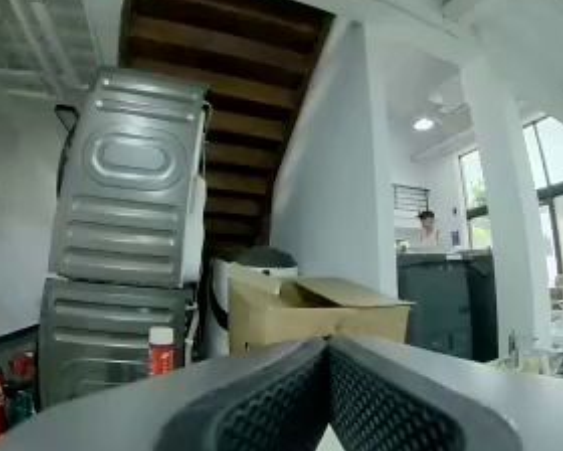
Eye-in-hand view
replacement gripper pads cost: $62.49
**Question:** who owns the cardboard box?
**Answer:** Can't tell who owns it from a photo.

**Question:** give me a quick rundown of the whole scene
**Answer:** Indoor space with white walls, seen past dark textured gripper fingers. Two grey metal appliance-like units are stacked on the left near the underside of a wooden staircase, with an open cardboard box in the middle. On the right, a person is visible in the background near tall windows.

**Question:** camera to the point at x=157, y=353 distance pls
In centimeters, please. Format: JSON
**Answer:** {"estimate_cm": 73}

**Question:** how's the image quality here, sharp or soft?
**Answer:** Soft and a bit blurry

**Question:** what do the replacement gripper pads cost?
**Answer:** $62.49

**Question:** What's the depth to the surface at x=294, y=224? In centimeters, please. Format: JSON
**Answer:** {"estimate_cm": 242}

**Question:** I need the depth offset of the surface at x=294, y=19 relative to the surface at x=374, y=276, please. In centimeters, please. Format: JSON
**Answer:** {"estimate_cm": 32}

